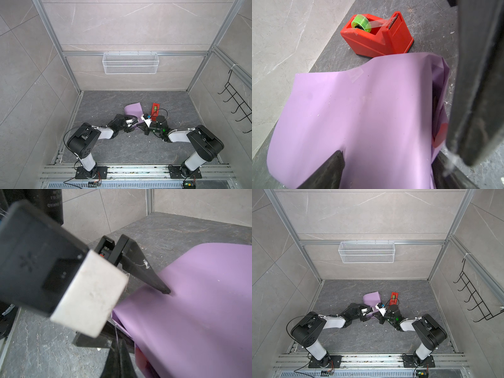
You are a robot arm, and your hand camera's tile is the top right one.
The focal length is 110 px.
Looking down from my wrist, is the paper at (366, 112) off to my left? Reply YES or NO.
YES
For this image, determine the depth of the paper at (366, 112). [centimetres]
Approximately 10.4 cm
State the up/down offset of the paper at (366, 112) from the gripper's pointing line in the gripper frame. [centimetres]
2.7 cm up
